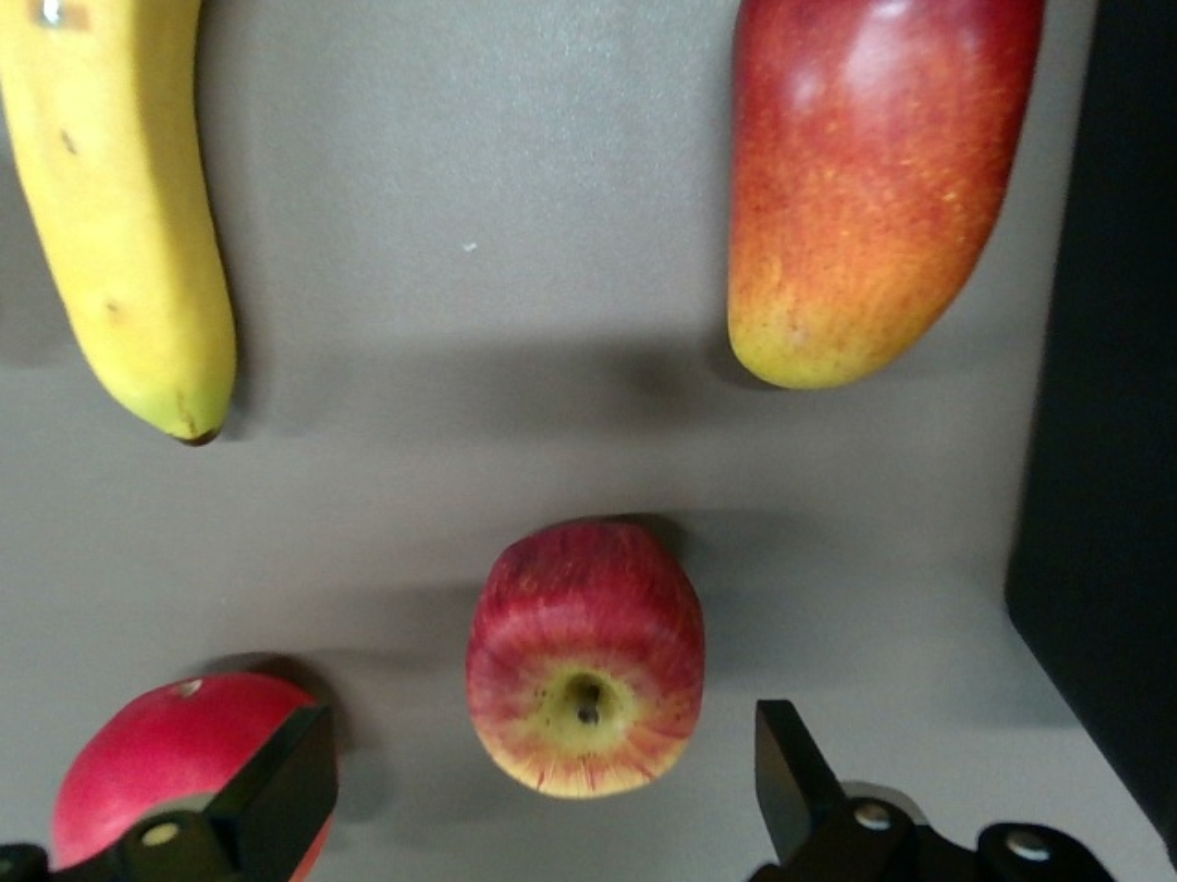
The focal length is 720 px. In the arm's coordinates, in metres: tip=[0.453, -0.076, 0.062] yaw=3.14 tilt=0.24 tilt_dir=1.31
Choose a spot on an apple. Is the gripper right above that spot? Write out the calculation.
Apple: at (583, 656)
Spot straight below the gripper: (556, 681)
Gap right in the picture ~ 0.007 m
Gap up in the picture ~ 0.007 m
Picture right, in the arm's axes = (cos(yaw), sin(yaw)) = (cos(3.14), sin(3.14)) = (-1.000, 0.002)
Picture up, in the arm's axes = (-sin(yaw), cos(yaw)) = (-0.002, -1.000)
Move = gap right * picture right + gap up * picture up = 0.007 * (-1.000, 0.002) + 0.007 * (-0.002, -1.000) = (-0.007, -0.007) m
Target = tip + move = (0.453, -0.076) + (-0.007, -0.007) = (0.446, -0.083) m
Length of the move = sqrt((-0.007)**2 + (-0.007)**2) = 0.010 m
Lined up (within 0.02 m)? 0.010 < 0.02, so yes
